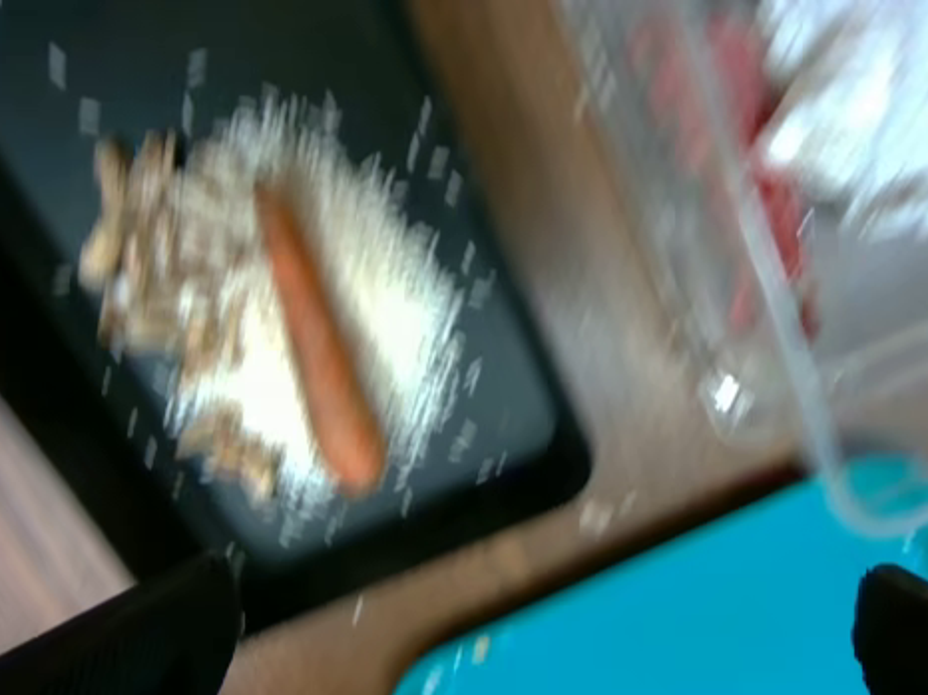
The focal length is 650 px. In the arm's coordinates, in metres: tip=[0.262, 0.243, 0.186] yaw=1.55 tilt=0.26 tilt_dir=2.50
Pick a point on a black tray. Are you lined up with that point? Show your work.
Black tray: pixel (4, 186)
Going straight down, the gripper lands at: (480, 333)
Offset right in the picture ≈ -0.175 m
Offset up in the picture ≈ 0.060 m
Picture right, in the arm's axes = (cos(yaw), sin(yaw)) = (cos(1.55), sin(1.55)) = (0.021, 1.000)
Picture up, in the arm's axes = (-sin(yaw), cos(yaw)) = (-1.000, 0.021)
Move = offset right × picture right + offset up × picture up = -0.175 × (0.021, 1.000) + 0.060 × (-1.000, 0.021) = (-0.064, -0.174) m
Target = tip + move = (0.262, 0.243) + (-0.064, -0.174) = (0.198, 0.069) m
Distance to move = √((-0.064)² + (-0.174)²) = 0.185 m
Lined up (within 0.02 m)? 0.185 ≥ 0.02, so no
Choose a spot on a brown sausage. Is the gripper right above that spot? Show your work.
Brown sausage: pixel (341, 419)
Going straight down, the gripper lands at: (480, 333)
Offset right in the picture ≈ -0.055 m
Offset up in the picture ≈ -0.027 m
Picture right, in the arm's axes = (cos(yaw), sin(yaw)) = (cos(1.55), sin(1.55)) = (0.021, 1.000)
Picture up, in the arm's axes = (-sin(yaw), cos(yaw)) = (-1.000, 0.021)
Move = offset right × picture right + offset up × picture up = -0.055 × (0.021, 1.000) + (-0.027) × (-1.000, 0.021) = (0.026, -0.056) m
Target = tip + move = (0.262, 0.243) + (0.026, -0.056) = (0.288, 0.187) m
Distance to move = √(0.026² + (-0.056)²) = 0.062 m
Lined up (within 0.02 m)? 0.062 ≥ 0.02, so no
